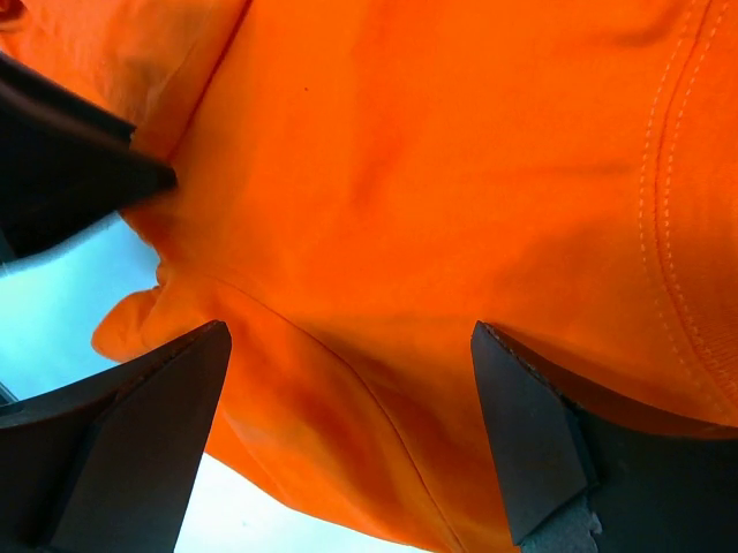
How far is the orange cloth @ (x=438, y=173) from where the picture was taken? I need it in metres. 0.159 meters.
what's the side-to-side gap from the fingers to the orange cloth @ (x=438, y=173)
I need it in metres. 0.030 meters right.
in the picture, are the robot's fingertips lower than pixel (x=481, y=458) No.
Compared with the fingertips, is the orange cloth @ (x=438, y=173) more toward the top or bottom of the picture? Top.
